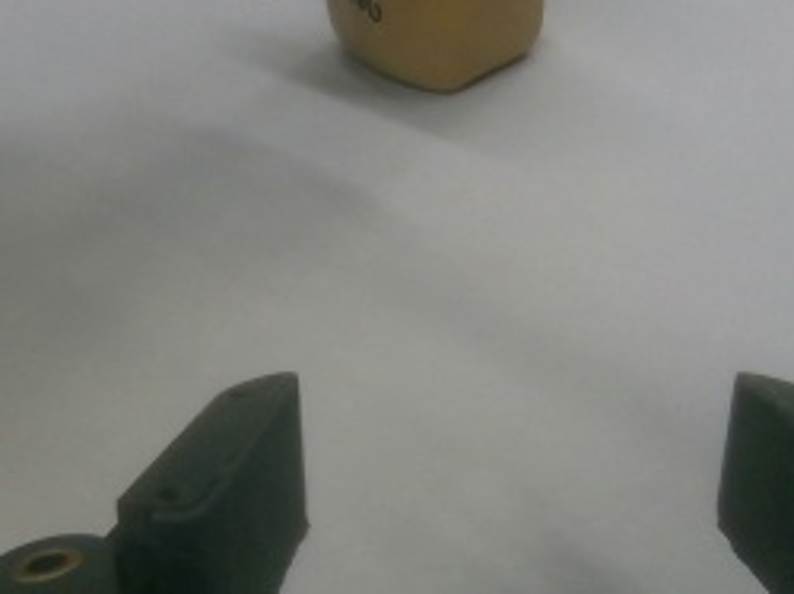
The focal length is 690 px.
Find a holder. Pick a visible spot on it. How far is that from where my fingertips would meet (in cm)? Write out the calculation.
Where the fingertips would meet: pixel (507, 412), depth ≈ 11.2 cm
Holder: pixel (439, 33), depth ≈ 23.3 cm
Forward = object depth - fingertip depth = 23.3 - 11.2 = 12.1 cm
Right of the fingertips ≈ -1.3 cm
Down from the fingertips ≈ -12.1 cm
Straight-line distance = sqrt(forward^2 + right^2 + down^2) = sqrt(12.1^2 + (-1.3)^2 + (-12.1)^2) = 17.2 cm
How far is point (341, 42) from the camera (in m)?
0.270
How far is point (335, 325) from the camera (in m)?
0.180
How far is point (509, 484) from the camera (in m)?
0.147
